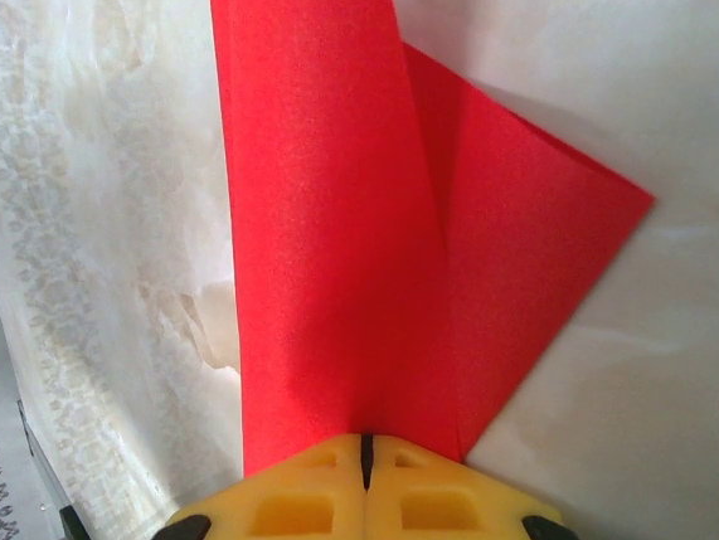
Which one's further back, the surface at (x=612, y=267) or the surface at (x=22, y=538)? surface at (x=22, y=538)
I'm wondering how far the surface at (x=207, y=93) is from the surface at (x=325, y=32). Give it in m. 0.051
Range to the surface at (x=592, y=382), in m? 0.060
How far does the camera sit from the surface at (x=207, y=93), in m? 0.112
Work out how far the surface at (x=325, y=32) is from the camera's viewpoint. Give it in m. 0.071
